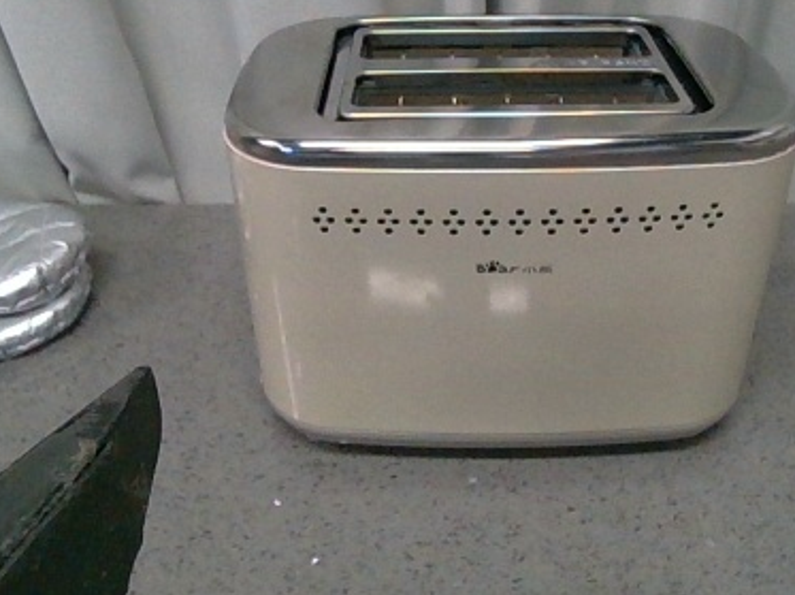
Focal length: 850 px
> Find: distance between gripper tips and the toaster.
0.248 metres
